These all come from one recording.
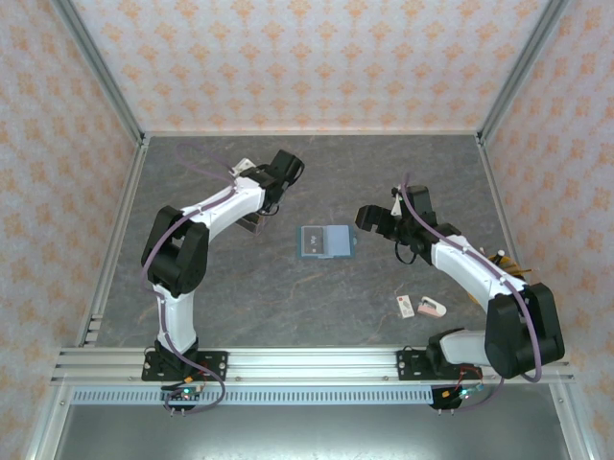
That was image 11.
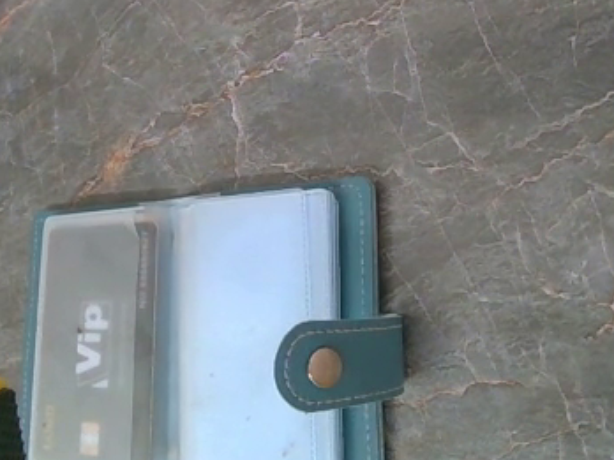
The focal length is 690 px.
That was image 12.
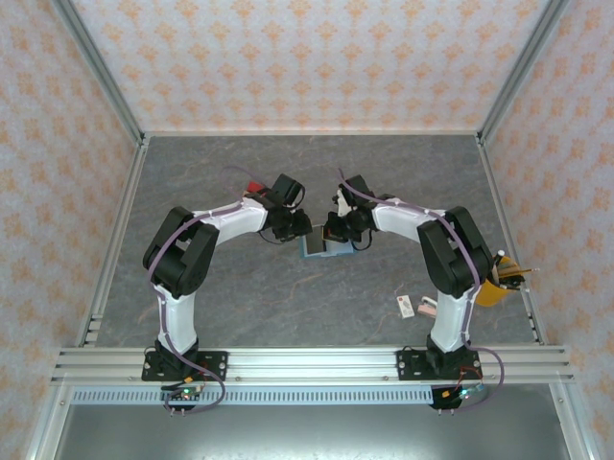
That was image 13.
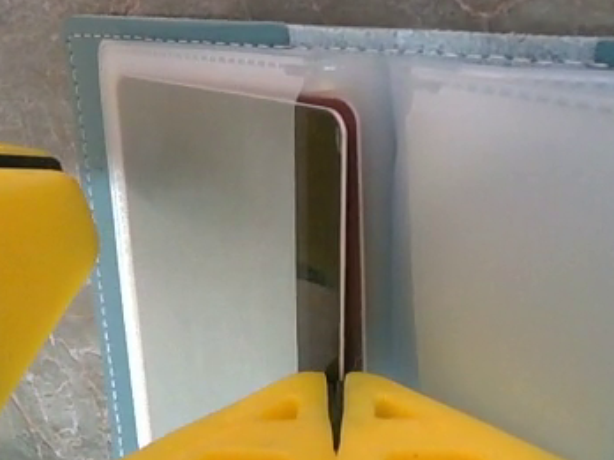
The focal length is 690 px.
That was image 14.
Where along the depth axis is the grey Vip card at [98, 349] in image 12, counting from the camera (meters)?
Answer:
0.260
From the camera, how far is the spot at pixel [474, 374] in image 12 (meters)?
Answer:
0.198
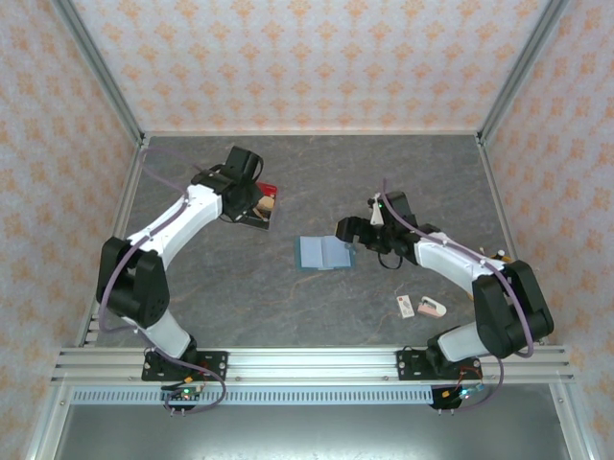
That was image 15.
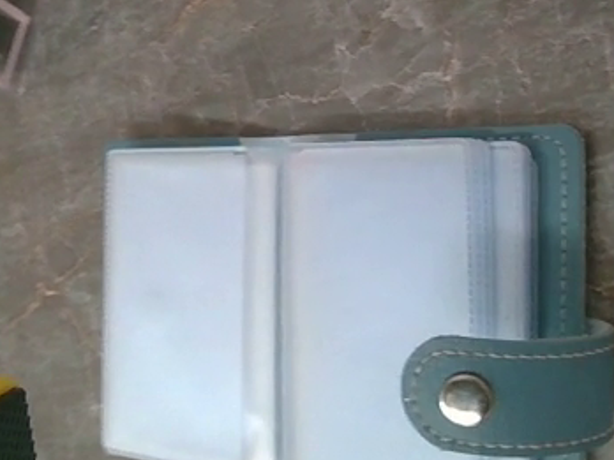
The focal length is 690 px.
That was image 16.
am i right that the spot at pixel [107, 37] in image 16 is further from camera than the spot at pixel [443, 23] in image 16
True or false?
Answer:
true
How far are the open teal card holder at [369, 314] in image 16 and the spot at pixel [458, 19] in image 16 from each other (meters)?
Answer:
0.076
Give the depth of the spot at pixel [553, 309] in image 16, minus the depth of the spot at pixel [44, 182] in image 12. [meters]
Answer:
-0.153
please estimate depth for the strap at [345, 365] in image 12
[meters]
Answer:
0.179
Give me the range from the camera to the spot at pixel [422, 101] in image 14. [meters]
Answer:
0.092
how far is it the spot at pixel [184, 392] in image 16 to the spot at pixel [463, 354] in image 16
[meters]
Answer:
0.108
